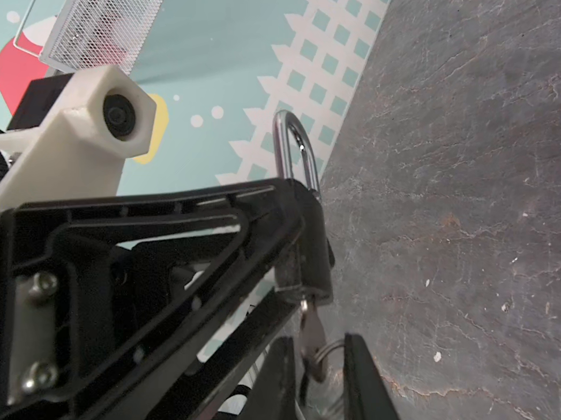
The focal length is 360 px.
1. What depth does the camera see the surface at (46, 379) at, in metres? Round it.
about 0.10 m
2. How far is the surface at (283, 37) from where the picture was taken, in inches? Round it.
about 25 in
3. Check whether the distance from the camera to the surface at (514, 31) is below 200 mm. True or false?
false
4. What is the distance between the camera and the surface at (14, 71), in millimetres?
about 536 mm
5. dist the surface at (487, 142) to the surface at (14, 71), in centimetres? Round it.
about 63 cm
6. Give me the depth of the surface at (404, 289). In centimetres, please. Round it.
about 37 cm
